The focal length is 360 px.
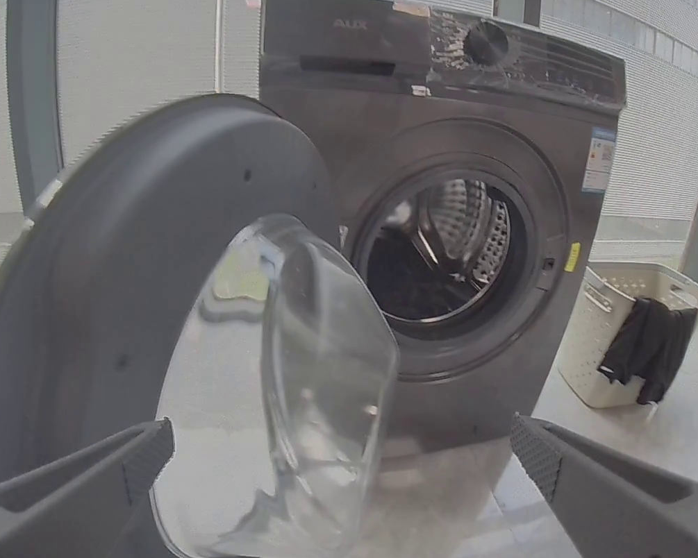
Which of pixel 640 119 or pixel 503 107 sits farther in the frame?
pixel 640 119

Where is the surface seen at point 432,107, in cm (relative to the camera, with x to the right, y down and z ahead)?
(11.3, -22.5, 44.1)

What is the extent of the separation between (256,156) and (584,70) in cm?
54.2

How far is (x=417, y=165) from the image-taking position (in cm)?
48.2

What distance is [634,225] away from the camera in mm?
1458

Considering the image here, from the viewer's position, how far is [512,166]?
50.9 cm

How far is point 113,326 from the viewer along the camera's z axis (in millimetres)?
128

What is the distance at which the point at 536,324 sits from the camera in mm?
653

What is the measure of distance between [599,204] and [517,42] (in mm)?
323

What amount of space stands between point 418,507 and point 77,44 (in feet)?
4.988

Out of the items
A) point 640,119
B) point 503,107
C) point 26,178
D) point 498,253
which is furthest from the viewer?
point 640,119

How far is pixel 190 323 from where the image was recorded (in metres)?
0.178

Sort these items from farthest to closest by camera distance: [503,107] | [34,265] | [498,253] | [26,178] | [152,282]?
[26,178], [498,253], [503,107], [152,282], [34,265]

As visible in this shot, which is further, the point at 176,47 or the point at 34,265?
the point at 176,47

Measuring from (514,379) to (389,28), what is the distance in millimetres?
682

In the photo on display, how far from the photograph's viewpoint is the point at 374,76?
0.410 meters

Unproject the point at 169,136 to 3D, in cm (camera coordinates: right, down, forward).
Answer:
(-8.4, -6.5, 14.8)

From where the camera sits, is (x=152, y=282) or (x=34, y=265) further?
(x=152, y=282)

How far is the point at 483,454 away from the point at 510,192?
0.605 meters

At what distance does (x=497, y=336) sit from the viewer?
2.147 ft

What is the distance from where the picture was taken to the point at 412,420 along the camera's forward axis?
27.72 inches

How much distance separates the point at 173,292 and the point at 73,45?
1211 mm

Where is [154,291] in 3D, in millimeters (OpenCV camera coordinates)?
(-86, 7, 148)
